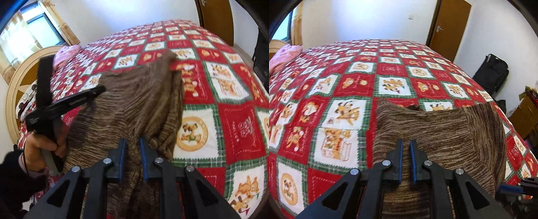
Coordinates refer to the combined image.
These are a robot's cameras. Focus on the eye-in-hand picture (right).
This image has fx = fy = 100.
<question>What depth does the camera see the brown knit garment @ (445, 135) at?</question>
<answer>13.2 cm</answer>
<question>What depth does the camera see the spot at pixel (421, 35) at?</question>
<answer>161.2 cm</answer>
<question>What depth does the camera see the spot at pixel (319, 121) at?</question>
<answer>13.5 cm</answer>
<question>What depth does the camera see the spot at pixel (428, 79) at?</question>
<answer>30.0 cm</answer>
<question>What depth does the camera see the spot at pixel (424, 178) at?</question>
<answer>6.4 cm</answer>
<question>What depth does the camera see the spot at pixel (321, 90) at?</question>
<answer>18.5 cm</answer>
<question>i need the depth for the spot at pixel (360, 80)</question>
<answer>22.9 cm</answer>
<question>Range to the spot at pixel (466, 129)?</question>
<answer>14.0 cm</answer>
